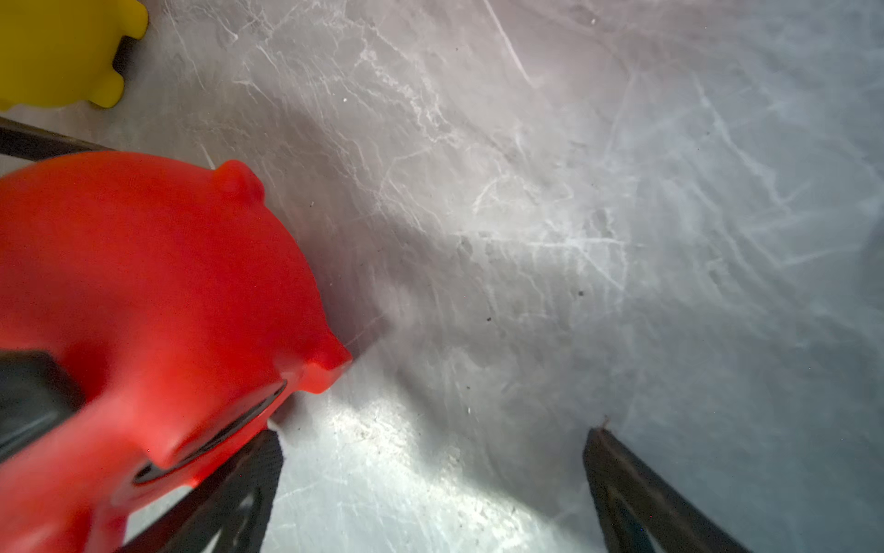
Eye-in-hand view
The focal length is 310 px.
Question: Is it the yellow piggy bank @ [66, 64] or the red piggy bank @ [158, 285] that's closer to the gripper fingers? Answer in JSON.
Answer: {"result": "red piggy bank"}

